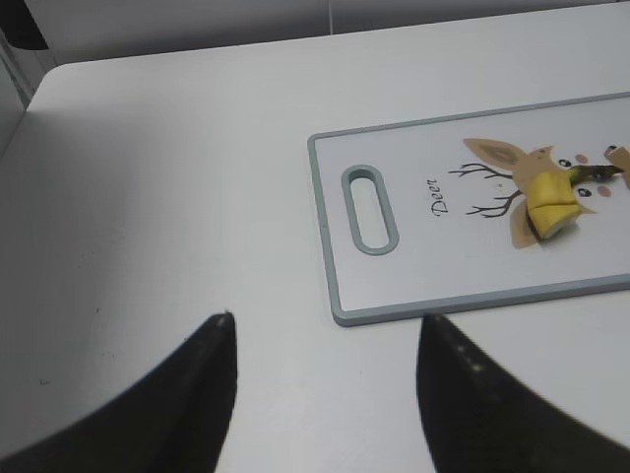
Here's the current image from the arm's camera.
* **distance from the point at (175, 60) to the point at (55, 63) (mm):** 190
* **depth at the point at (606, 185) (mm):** 444
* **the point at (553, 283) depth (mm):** 386
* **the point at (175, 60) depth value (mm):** 643
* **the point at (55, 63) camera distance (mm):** 691
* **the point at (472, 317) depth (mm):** 376
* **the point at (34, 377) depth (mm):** 369
